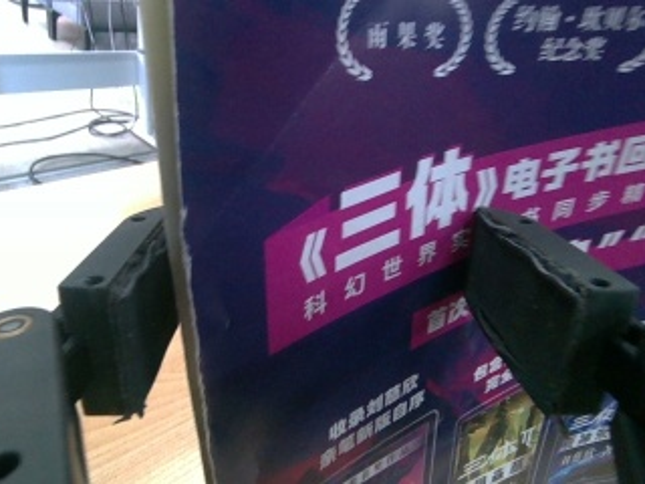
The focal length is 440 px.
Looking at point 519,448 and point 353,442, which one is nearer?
point 353,442

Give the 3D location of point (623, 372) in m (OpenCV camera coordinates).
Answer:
(0.049, 0.021, 0.074)

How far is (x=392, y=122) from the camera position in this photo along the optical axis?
9.2 centimetres

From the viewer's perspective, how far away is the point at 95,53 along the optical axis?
1.64 metres

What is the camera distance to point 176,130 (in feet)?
0.20

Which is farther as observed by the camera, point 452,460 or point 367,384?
point 452,460

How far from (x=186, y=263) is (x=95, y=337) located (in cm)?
2.1

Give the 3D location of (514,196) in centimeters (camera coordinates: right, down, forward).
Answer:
(4.4, -1.0, 10.2)

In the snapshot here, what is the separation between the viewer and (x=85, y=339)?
0.231ft

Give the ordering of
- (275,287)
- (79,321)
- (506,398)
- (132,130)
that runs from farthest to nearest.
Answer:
(132,130)
(506,398)
(275,287)
(79,321)

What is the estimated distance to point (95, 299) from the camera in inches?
2.69

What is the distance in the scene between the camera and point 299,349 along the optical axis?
3.60 inches

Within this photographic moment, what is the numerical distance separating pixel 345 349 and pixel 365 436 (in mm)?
31

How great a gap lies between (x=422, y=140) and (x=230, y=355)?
0.06 m

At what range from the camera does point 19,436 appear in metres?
0.05

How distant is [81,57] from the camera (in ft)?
5.29

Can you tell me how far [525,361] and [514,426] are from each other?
0.238 ft

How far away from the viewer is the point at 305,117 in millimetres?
82

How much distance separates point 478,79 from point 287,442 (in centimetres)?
9.1

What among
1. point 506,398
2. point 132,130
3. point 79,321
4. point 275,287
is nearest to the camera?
point 79,321

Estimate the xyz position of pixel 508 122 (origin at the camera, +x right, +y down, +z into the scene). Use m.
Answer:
(0.044, -0.029, 0.107)

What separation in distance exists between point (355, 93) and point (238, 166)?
0.090ft
